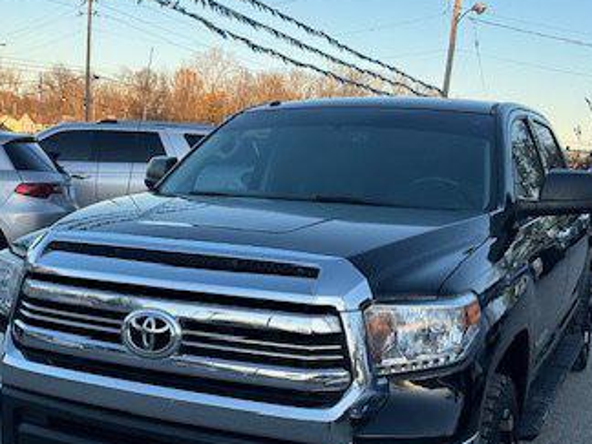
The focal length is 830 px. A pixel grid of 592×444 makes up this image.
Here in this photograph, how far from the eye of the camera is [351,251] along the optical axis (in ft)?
8.73

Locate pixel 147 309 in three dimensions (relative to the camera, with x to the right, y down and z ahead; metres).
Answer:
(-0.47, 0.28, 2.58)

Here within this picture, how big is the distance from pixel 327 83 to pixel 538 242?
70416 mm

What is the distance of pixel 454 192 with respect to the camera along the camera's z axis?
3676mm

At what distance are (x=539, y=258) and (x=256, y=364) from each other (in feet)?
6.05

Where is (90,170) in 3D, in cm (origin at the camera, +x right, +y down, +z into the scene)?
(-272, -67, 1095)

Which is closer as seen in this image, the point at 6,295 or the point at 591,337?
the point at 6,295

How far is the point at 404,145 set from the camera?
3.96 m

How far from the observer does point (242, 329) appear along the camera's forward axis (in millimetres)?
2492

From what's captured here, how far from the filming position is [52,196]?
8936 mm

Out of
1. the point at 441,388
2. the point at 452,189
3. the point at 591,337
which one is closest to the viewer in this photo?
the point at 441,388

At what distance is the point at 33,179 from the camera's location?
346 inches

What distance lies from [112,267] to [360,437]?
961 millimetres

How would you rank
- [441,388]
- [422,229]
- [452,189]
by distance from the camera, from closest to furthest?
[441,388] → [422,229] → [452,189]

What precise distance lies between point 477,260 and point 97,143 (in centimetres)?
884

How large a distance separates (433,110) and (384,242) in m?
1.58

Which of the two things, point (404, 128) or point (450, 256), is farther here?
point (404, 128)

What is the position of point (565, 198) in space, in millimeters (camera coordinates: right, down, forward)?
(1179, -101, 3704)

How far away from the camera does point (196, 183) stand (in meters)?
4.05

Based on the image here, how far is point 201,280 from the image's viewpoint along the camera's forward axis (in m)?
2.55

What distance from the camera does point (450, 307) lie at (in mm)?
2573

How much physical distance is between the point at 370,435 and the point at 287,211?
3.79 feet

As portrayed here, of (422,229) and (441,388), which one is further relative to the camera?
(422,229)
